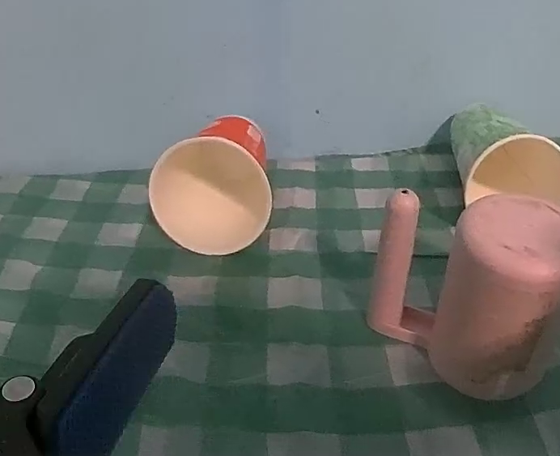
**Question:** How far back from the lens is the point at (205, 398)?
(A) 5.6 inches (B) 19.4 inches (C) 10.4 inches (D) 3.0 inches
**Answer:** (C) 10.4 inches

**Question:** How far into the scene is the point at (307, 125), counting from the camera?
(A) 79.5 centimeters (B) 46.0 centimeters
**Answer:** (B) 46.0 centimeters

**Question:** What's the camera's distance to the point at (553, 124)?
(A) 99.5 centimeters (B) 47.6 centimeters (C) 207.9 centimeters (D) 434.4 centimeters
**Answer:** (B) 47.6 centimeters

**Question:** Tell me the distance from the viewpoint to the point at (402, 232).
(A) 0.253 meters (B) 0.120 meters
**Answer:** (A) 0.253 meters

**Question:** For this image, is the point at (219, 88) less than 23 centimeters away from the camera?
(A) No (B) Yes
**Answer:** (A) No

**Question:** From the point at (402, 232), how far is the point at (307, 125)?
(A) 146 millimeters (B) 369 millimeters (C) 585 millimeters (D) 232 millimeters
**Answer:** (D) 232 millimeters

